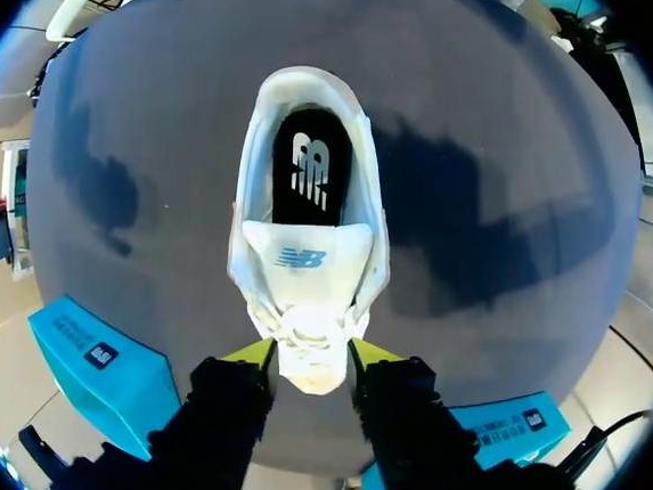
From the viewpoint of this photo, the spot at pixel x=196, y=140 is 21.5 cm away.
The distance separating the spot at pixel x=492, y=247 and the spot at pixel x=243, y=301 is roughly 29.1 cm.
Measured point to point, the spot at pixel x=193, y=209 and the spot at pixel x=138, y=136 are 13.7 cm apart.
